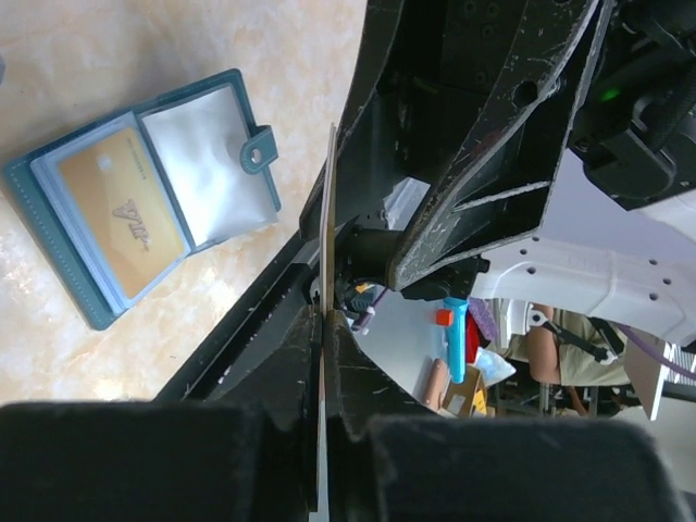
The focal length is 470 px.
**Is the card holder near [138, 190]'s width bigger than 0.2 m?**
no

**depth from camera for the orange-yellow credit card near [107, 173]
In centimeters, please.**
~25.4 cm

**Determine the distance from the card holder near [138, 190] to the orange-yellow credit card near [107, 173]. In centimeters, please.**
~2.2 cm

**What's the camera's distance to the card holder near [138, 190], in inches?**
~10.7 in

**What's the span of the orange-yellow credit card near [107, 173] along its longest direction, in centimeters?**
~8.5 cm

